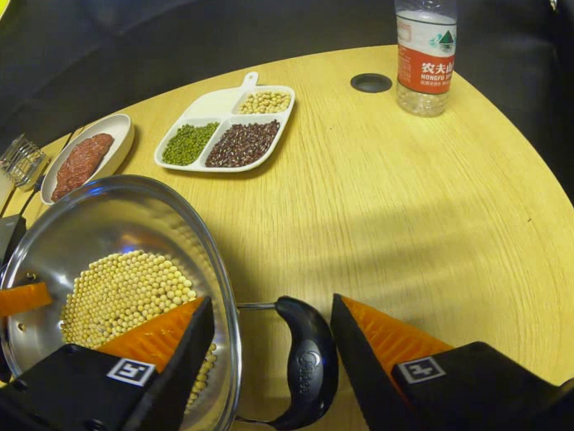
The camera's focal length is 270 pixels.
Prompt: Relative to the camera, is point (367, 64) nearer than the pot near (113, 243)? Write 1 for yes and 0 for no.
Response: 0

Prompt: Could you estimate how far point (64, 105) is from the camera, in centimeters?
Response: 41.8 centimeters

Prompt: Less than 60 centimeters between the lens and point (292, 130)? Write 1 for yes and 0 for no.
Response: 1

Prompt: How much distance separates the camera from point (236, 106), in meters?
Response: 0.302 meters

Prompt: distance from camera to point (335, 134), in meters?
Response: 0.258 meters

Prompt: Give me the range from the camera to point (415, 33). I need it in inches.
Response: 6.7 inches

